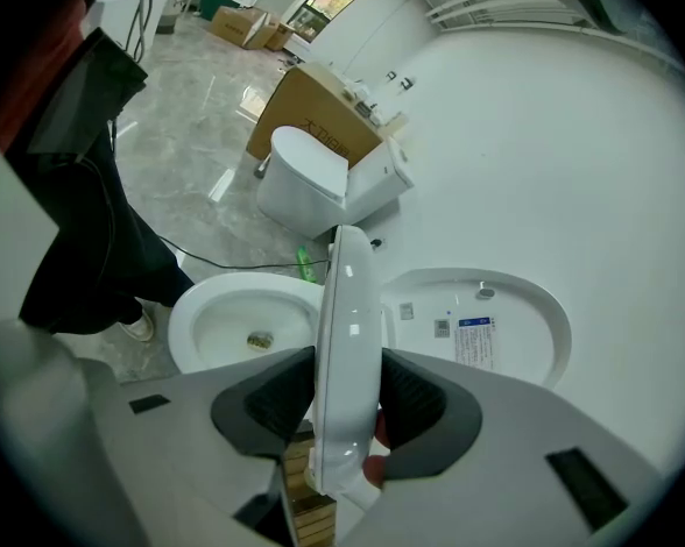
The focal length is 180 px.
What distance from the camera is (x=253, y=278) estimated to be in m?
0.45

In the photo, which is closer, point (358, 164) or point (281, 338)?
point (281, 338)

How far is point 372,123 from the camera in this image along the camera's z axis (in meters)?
0.97

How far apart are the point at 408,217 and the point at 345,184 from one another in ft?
1.16

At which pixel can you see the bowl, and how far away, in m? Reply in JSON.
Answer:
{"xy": [238, 321], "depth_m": 0.542}

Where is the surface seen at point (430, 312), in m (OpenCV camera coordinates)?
(0.240, 0.109, 0.448)

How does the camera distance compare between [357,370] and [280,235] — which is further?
[280,235]

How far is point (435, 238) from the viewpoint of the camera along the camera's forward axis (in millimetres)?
637

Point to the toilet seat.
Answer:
(345, 356)

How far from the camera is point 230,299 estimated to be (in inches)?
17.24

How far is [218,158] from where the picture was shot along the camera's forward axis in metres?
0.78

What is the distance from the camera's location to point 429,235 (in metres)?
0.66

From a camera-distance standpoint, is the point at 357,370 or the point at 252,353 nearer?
the point at 357,370

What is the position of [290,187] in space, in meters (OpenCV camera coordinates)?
(-0.239, -0.389, 0.735)

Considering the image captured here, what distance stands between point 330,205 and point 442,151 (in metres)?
0.67

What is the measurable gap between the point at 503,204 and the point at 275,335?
0.96 meters

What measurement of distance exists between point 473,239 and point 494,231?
0.08 m

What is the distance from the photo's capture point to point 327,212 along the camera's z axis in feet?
2.86

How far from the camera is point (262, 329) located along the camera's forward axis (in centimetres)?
63.2
